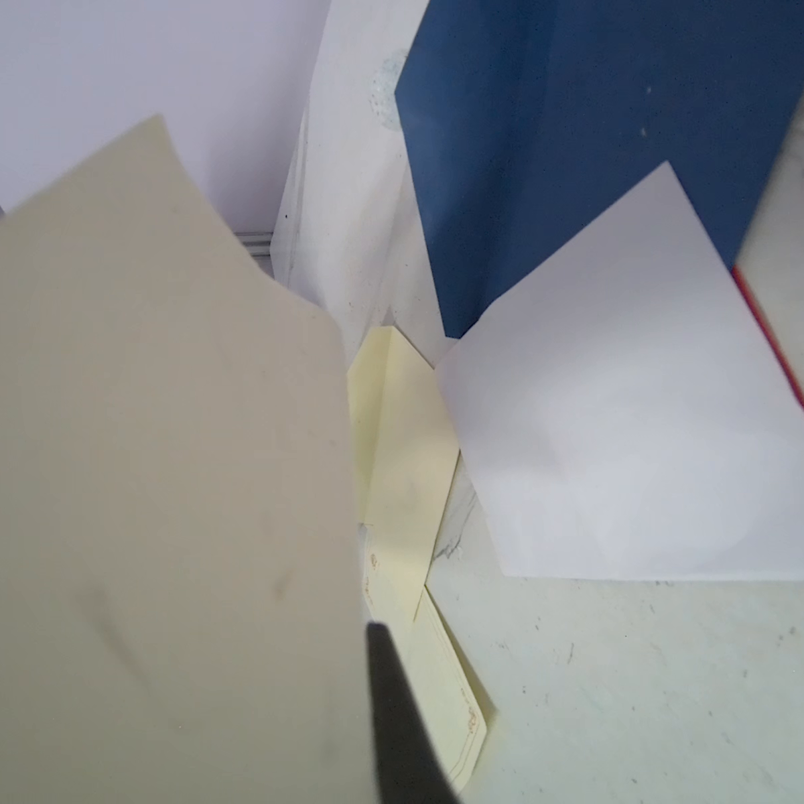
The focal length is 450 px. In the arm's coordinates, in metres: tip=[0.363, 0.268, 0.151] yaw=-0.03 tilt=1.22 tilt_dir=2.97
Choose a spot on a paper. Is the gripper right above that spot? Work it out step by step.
Paper: pixel (649, 464)
Going straight down, the gripper lands at: (762, 520)
Offset right in the picture ~ -0.038 m
Offset up in the picture ~ 0.000 m
Picture right, in the arm's axes = (cos(yaw), sin(yaw)) = (cos(-0.03), sin(-0.03)) = (1.000, -0.030)
Picture up, in the arm's axes = (-sin(yaw), cos(yaw)) = (0.030, 1.000)
Move = offset right * picture right + offset up * picture up = -0.038 * (1.000, -0.030) + 0.000 * (0.030, 1.000) = (-0.038, 0.001) m
New position = tip + move = (0.363, 0.268) + (-0.038, 0.001) = (0.325, 0.269) m
Distance to move = sqrt((-0.038)**2 + 0.001**2) = 0.038 m
Lined up (within 0.02 m)? 0.038 >= 0.02, so no
